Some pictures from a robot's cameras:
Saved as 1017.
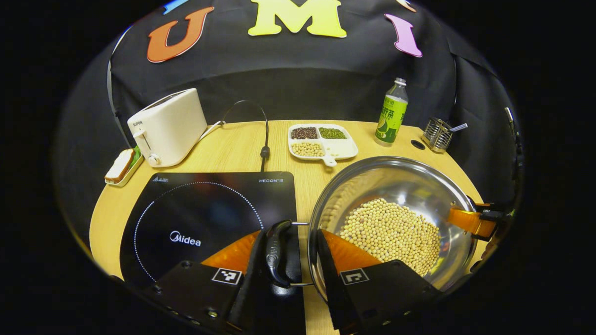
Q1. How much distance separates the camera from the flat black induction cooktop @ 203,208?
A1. approximately 16.4 centimetres

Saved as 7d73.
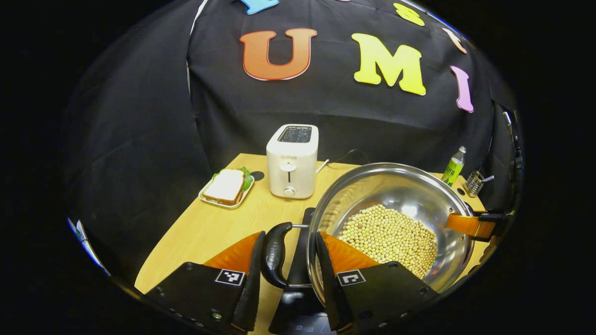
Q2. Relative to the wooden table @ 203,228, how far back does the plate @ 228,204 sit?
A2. approximately 6.6 centimetres

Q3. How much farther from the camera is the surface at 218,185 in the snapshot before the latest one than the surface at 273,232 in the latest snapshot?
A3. 7.0 centimetres

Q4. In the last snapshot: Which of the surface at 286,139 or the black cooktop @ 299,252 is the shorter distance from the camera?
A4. the black cooktop @ 299,252

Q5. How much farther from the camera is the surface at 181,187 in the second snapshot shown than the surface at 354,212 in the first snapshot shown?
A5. 36.1 centimetres

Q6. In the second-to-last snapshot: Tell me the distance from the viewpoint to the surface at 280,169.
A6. approximately 28.0 centimetres

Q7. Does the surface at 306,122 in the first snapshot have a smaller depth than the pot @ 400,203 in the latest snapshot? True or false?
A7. false

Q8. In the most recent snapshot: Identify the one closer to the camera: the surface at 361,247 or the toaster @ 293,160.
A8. the surface at 361,247

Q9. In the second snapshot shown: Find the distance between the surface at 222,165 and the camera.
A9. approximately 72.8 centimetres

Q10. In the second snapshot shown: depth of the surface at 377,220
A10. approximately 19.6 centimetres

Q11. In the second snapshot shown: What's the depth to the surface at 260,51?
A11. approximately 44.0 centimetres

